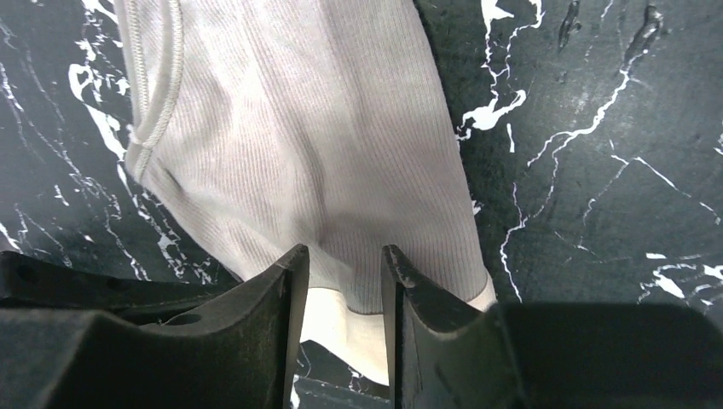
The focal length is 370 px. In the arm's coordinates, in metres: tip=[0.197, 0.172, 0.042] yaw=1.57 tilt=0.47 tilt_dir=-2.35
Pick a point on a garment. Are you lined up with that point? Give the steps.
Garment: pixel (292, 149)
Spot straight below the gripper: (359, 225)
Offset right in the picture ≈ -0.030 m
Offset up in the picture ≈ 0.032 m
Picture right, in the arm's axes = (cos(yaw), sin(yaw)) = (cos(1.57), sin(1.57)) = (0.001, 1.000)
Picture up, in the arm's axes = (-sin(yaw), cos(yaw)) = (-1.000, 0.001)
Move = offset right * picture right + offset up * picture up = -0.030 * (0.001, 1.000) + 0.032 * (-1.000, 0.001) = (-0.032, -0.030) m
Goal = tip + move = (0.197, 0.172) + (-0.032, -0.030) = (0.165, 0.142) m
Distance to move = sqrt((-0.032)^2 + (-0.030)^2) = 0.044 m
Lined up (within 0.02 m)? 0.044 >= 0.02, so no
